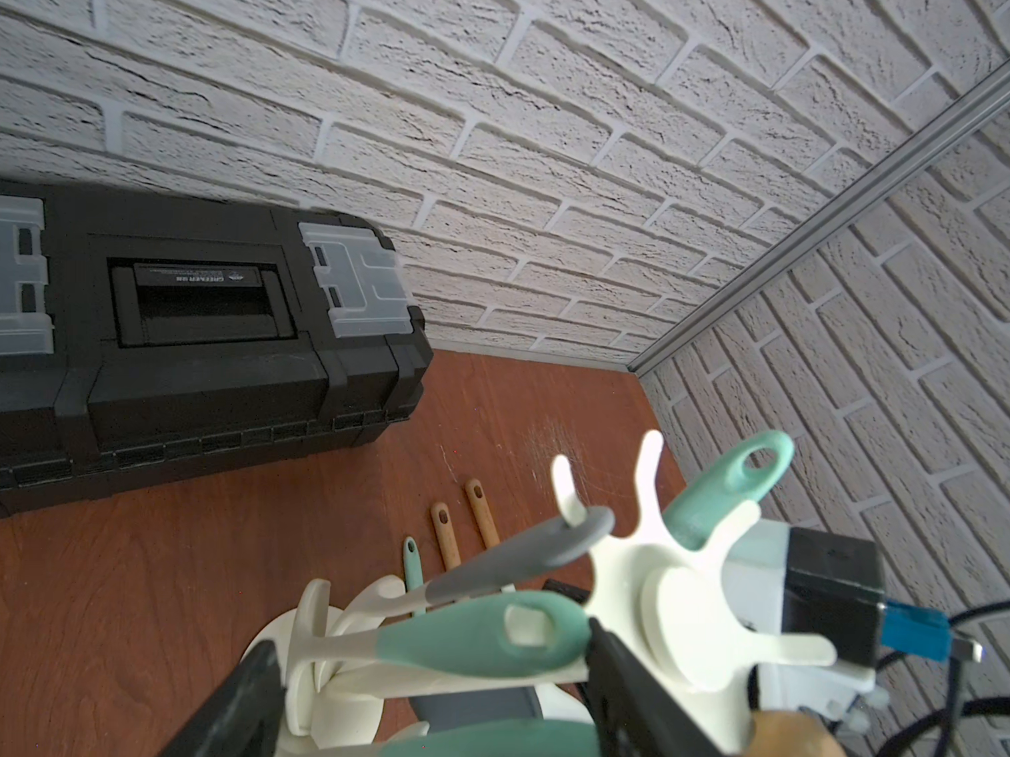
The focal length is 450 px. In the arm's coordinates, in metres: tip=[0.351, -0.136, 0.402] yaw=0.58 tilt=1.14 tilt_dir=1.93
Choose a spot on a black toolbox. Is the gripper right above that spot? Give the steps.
Black toolbox: pixel (69, 342)
Going straight down, the gripper lands at: (241, 718)
Offset right in the picture: about -0.172 m
Offset up in the picture: about 0.188 m
Picture right, in the arm's axes = (cos(yaw), sin(yaw)) = (cos(0.58), sin(0.58)) = (0.836, 0.548)
Picture up, in the arm's axes = (-sin(yaw), cos(yaw)) = (-0.548, 0.836)
Move = offset right * picture right + offset up * picture up = -0.172 * (0.836, 0.548) + 0.188 * (-0.548, 0.836) = (-0.247, 0.063) m
New position = tip + move = (0.351, -0.136) + (-0.247, 0.063) = (0.104, -0.073) m
Length of the move = sqrt((-0.247)^2 + 0.063^2) = 0.255 m
Lined up (within 0.02 m)? 0.255 >= 0.02, so no
